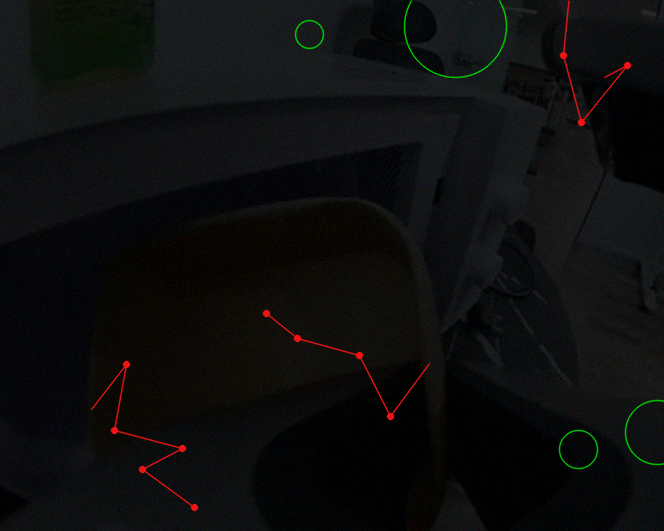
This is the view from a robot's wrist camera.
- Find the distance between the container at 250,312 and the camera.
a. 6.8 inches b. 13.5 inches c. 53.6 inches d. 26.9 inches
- a.
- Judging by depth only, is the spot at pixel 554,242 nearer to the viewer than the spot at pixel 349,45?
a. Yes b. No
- b.
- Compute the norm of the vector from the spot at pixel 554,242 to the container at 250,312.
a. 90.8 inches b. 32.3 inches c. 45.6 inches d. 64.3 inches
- a.
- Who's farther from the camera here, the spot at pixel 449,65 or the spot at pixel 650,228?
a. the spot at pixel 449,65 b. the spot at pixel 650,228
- b.
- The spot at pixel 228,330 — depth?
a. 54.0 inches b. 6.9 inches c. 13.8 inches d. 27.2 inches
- b.
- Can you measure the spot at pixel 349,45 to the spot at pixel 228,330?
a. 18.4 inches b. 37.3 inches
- b.
